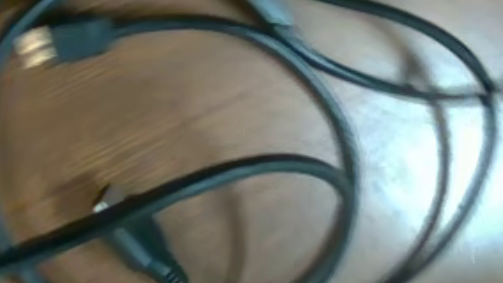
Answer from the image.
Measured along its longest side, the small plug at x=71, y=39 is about 3.4 cm.
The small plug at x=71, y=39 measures 1.6 cm across.
